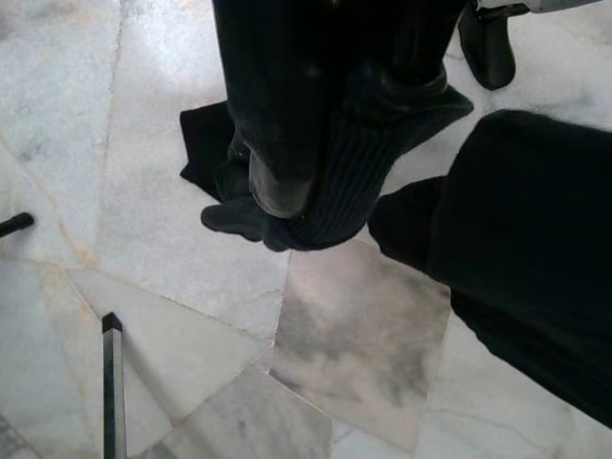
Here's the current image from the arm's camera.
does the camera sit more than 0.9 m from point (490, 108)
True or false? False
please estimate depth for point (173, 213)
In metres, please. Maybe 0.628 m.
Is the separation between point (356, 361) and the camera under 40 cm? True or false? False
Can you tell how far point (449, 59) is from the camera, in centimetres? The depth is 61.0 cm.
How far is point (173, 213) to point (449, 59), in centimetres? My estimate is 51.2 cm.
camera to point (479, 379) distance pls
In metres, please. Estimated at 0.713 m.
